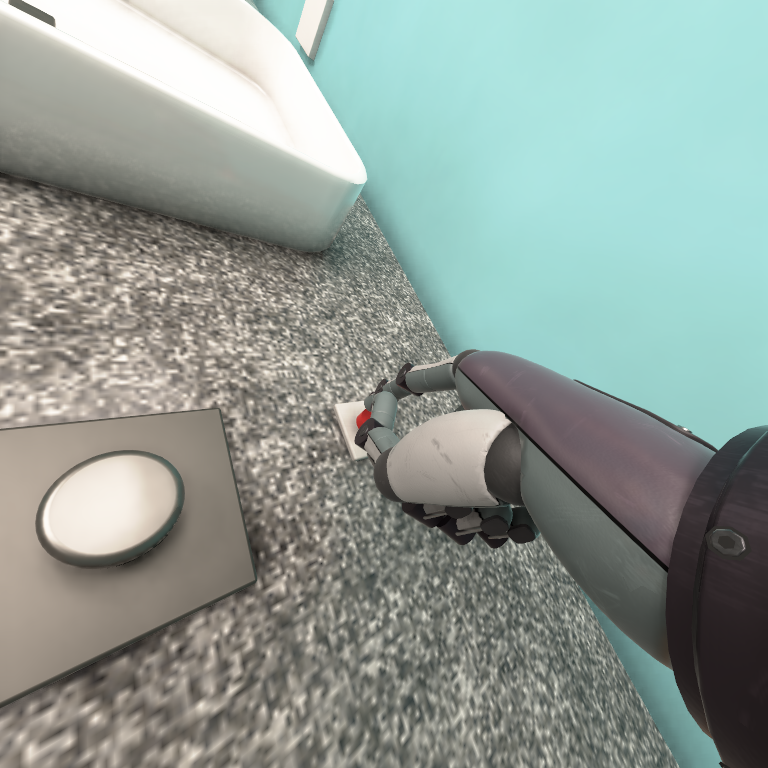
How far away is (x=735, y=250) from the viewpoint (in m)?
0.238

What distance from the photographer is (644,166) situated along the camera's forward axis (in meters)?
0.274

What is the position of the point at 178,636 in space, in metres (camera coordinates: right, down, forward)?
(-0.090, 0.110, 0.131)

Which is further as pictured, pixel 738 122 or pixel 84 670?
pixel 738 122

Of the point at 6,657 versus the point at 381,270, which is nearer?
the point at 6,657

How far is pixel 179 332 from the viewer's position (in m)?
0.204

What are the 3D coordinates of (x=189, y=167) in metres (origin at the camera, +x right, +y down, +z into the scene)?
(-0.145, -0.161, 0.224)

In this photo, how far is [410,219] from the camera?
1.580 feet

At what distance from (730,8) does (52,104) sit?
0.481 meters

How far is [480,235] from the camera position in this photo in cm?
39.5

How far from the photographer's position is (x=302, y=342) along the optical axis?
0.263 metres

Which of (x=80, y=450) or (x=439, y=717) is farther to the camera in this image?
(x=439, y=717)

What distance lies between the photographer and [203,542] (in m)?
0.147

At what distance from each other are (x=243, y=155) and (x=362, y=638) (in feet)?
1.113

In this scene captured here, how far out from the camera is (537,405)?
7.7 cm

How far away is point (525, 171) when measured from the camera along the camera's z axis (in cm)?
35.0

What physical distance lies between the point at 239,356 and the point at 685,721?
50.5 centimetres

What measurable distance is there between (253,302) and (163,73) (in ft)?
1.047

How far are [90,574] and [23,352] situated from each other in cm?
11.6

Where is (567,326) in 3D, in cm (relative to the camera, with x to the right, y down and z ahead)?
(19.9, -6.2, 32.7)

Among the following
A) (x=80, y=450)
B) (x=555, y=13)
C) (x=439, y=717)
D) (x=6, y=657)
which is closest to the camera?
(x=6, y=657)

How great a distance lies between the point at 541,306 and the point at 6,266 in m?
0.430

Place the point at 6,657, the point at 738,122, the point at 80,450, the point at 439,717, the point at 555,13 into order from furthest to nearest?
the point at 555,13, the point at 738,122, the point at 439,717, the point at 80,450, the point at 6,657
